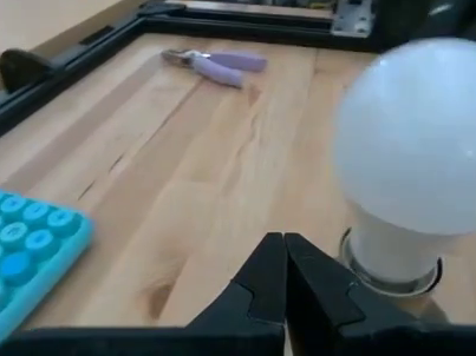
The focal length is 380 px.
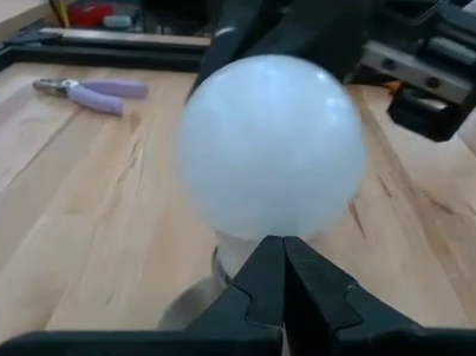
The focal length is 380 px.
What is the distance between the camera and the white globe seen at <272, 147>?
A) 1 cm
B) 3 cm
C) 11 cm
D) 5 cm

C

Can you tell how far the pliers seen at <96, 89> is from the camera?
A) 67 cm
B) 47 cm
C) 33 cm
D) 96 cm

B

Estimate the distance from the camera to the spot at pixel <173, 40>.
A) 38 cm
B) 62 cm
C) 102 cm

B

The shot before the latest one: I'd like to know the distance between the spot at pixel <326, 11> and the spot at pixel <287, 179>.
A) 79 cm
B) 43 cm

B

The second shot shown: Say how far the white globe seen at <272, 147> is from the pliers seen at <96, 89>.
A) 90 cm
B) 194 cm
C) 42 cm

C

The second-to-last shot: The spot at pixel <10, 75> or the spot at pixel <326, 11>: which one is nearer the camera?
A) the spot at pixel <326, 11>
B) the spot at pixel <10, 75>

B

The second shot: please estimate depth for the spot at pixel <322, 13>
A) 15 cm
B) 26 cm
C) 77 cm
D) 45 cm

A

